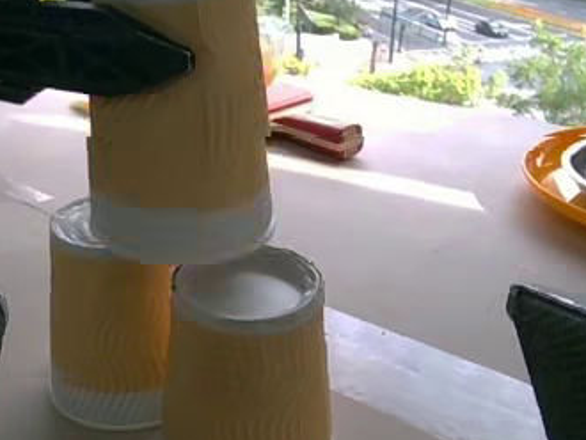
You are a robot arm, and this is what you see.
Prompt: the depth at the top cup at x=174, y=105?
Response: Approx. 225 millimeters.

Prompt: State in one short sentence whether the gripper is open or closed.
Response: The gripper looks open, with its dark jaws apart at the left and right edges.

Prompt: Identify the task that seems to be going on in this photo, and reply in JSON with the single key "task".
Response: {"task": "stacking or unstacking cups"}

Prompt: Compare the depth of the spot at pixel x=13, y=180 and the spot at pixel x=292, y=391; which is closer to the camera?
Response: The spot at pixel x=292, y=391.

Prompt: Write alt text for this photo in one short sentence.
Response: Three tan and whitish cups, one above the other two, on a pale surface with a street and greenery in the background.

